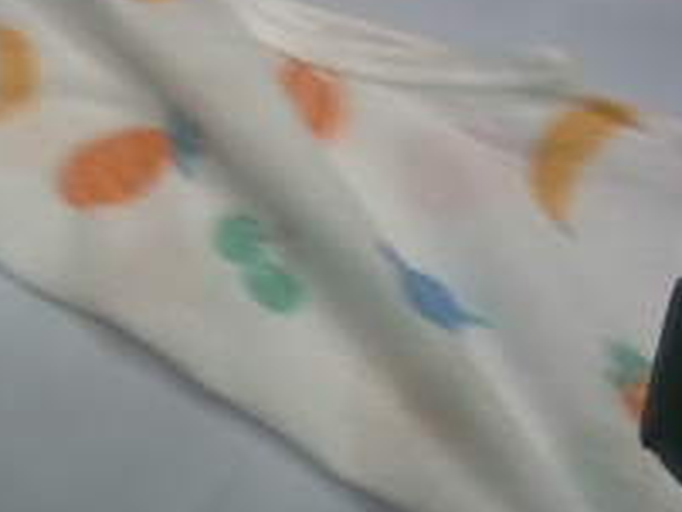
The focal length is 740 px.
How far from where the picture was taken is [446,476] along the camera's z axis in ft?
0.520

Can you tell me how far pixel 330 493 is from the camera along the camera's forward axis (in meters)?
0.153

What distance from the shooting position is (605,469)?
0.167 metres

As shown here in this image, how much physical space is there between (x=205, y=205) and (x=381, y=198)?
4.7cm

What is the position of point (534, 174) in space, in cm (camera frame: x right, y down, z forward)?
(5.2, -2.2, 21.5)

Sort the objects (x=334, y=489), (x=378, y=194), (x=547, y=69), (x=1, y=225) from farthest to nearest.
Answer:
(x=547, y=69), (x=378, y=194), (x=1, y=225), (x=334, y=489)

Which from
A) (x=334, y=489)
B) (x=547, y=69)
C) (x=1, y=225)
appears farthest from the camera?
(x=547, y=69)

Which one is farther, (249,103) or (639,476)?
(249,103)

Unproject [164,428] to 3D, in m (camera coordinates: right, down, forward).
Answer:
(-0.038, 0.037, 0.154)

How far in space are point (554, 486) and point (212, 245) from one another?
0.309 feet

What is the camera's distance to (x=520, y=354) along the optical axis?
180 mm

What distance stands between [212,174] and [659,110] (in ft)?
0.453

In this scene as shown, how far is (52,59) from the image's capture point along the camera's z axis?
20.8 cm

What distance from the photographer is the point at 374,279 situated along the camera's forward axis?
0.183 m

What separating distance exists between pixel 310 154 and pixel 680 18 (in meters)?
0.154

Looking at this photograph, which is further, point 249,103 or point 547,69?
point 547,69

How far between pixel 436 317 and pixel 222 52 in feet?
0.298

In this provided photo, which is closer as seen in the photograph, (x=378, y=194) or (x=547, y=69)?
(x=378, y=194)

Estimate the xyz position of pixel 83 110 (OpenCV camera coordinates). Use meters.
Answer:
(-0.074, -0.042, 0.204)

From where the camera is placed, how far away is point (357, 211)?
188 mm

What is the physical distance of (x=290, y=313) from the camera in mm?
176

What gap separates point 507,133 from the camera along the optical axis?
0.733 ft
